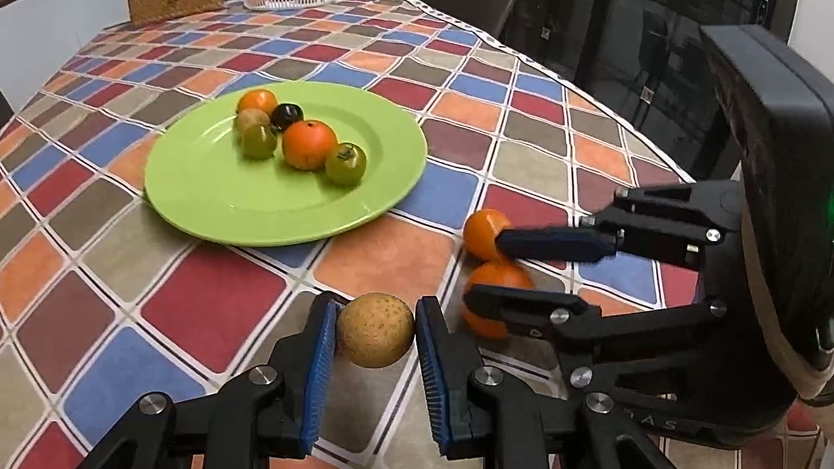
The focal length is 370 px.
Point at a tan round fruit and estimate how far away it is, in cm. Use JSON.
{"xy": [373, 329], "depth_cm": 11.4}
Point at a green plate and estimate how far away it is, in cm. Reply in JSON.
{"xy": [220, 196], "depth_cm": 24.2}
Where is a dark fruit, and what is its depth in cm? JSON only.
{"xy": [287, 114], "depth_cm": 29.6}
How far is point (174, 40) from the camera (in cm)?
57.0
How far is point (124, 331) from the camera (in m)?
0.164
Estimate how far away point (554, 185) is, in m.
0.284
